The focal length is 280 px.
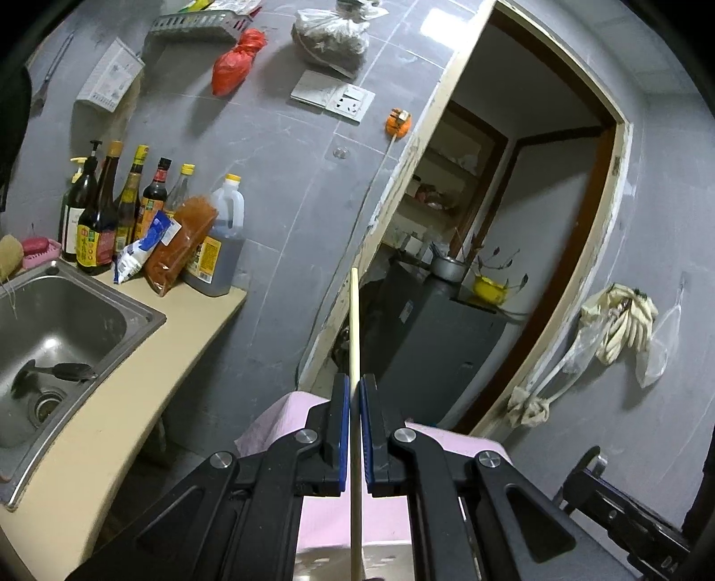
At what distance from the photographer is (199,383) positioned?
0.721m

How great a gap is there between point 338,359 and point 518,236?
4.467 ft

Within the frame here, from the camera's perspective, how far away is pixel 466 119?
59.00 inches

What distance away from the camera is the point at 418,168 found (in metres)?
1.744

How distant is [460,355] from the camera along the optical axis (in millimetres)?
1197

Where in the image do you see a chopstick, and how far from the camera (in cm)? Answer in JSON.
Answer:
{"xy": [355, 357], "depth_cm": 13.6}

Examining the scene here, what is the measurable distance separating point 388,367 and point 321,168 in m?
0.869

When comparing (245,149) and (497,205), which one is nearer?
(245,149)

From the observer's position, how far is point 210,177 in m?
0.515

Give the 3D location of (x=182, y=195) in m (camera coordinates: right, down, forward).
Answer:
(-0.394, -0.268, 0.510)

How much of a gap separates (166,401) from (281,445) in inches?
11.56

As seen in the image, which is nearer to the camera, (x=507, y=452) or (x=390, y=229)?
(x=507, y=452)

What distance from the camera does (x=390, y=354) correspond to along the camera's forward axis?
1.193 metres

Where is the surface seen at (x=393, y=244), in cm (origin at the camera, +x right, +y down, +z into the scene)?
(28.5, -46.6, 185.7)

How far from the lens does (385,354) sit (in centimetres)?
123.5

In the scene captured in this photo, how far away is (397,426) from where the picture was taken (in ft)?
0.285

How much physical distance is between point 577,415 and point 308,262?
970 millimetres

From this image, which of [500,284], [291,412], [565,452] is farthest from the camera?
[500,284]
